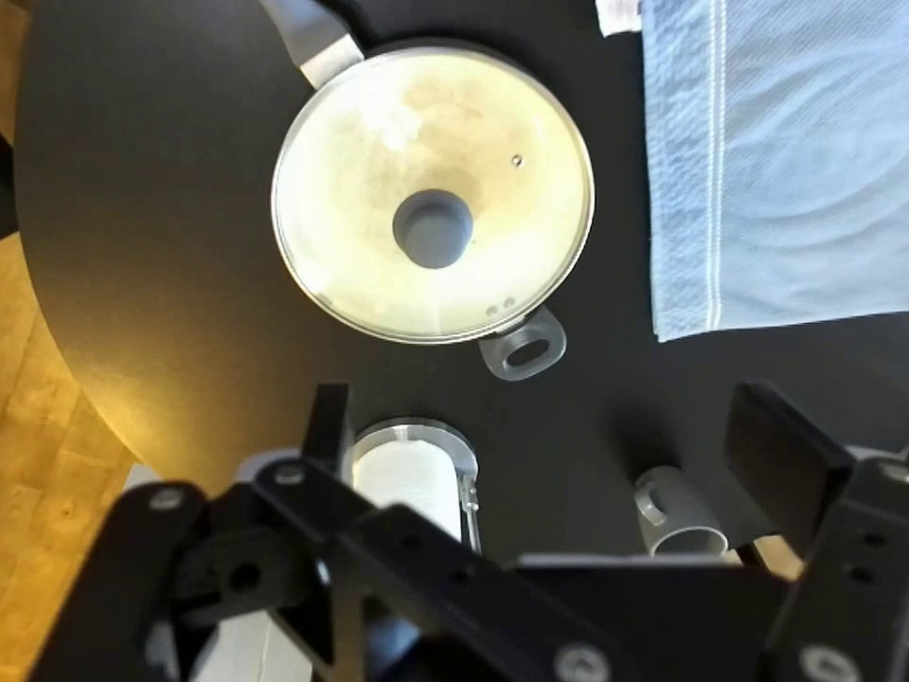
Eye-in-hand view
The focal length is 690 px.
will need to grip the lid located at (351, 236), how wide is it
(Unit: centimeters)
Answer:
That'd be about 26.7 cm.
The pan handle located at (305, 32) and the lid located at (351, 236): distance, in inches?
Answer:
They're about 7.2 in apart.
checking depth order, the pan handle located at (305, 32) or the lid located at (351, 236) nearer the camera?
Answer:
Should be the pan handle.
